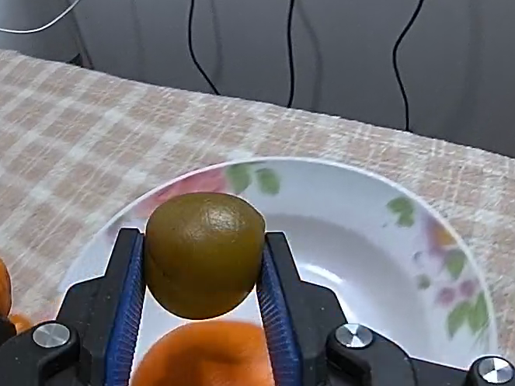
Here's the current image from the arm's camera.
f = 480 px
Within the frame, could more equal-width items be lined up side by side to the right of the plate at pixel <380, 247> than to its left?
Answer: No
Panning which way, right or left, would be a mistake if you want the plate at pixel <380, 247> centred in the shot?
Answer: Left
